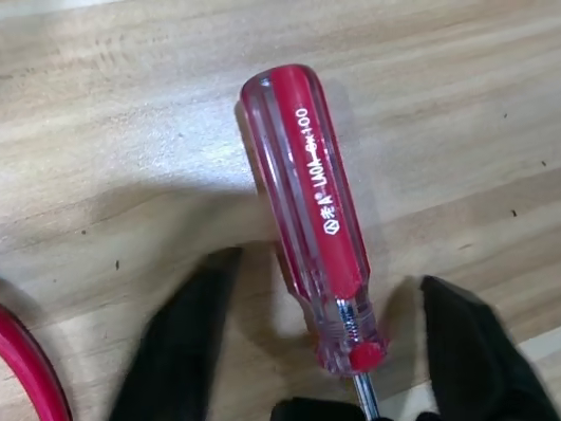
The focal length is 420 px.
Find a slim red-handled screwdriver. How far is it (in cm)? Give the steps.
Pixel: (310, 212)
Opposite edges: (283, 254), (361, 233)
Size in the image = √((361 - 283)² + (254 - 233)²) = 81 px
True size ≈ 2.2 cm
Depth = focal length × true size / size in the image = 420 × 2.2 / 81 = 11.4 cm
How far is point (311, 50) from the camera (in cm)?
12.5
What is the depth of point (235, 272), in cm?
12.1
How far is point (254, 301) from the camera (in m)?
0.128
